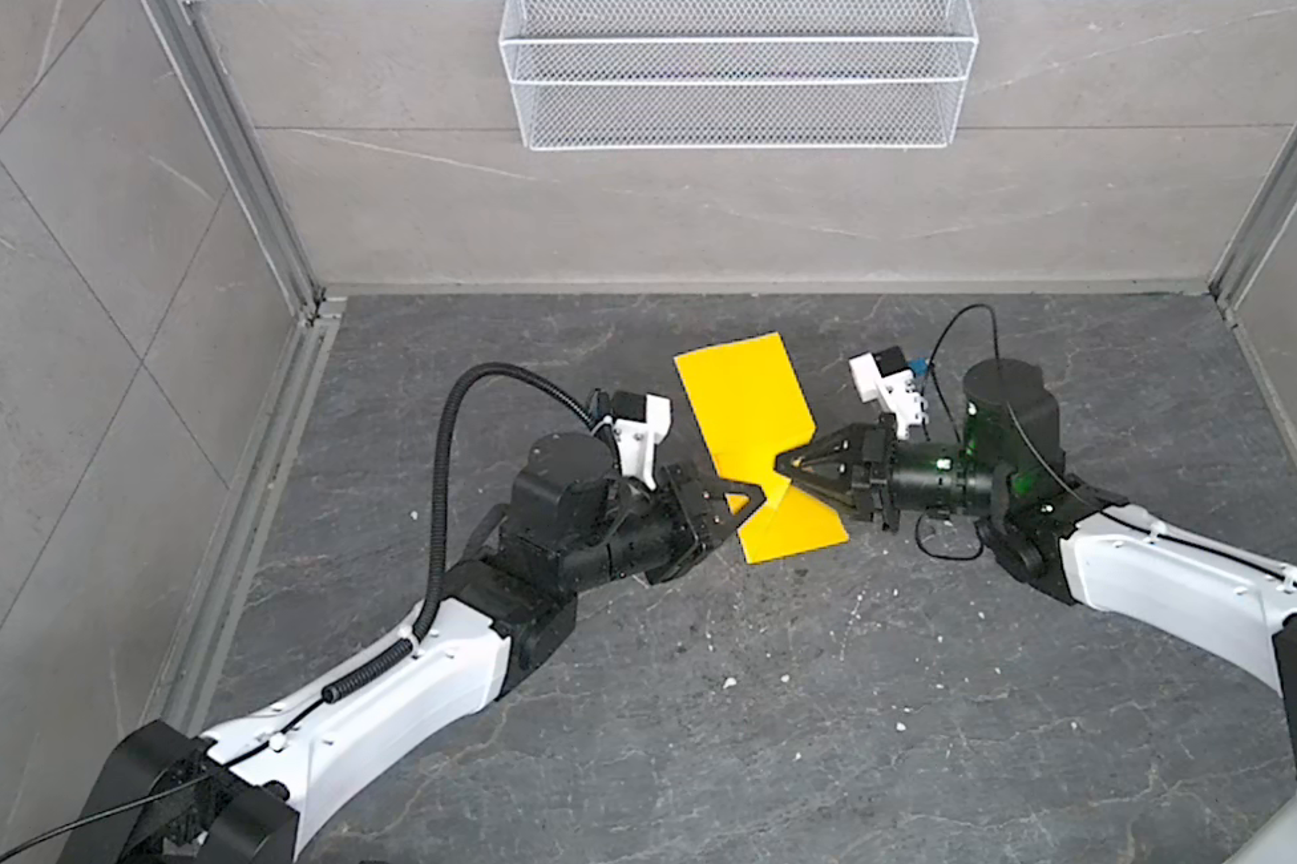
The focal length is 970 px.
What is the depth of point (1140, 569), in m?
0.603
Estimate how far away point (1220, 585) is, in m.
0.549
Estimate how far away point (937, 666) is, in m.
0.921
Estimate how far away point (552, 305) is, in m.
1.223
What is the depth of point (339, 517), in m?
1.028
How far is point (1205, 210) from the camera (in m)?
1.182
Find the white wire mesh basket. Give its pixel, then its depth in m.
(863, 72), 0.904 m
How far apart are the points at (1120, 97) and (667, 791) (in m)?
0.857
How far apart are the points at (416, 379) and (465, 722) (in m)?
0.429
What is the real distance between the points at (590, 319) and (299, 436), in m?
0.363
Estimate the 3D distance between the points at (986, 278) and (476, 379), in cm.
78.4
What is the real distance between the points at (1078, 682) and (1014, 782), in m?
0.120
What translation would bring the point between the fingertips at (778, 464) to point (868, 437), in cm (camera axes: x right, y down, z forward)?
6.6, -2.7, -6.7
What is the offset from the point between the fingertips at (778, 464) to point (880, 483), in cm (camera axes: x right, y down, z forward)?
7.3, 0.6, -8.3
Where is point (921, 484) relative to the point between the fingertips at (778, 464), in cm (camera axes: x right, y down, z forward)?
10.8, 1.0, -6.3
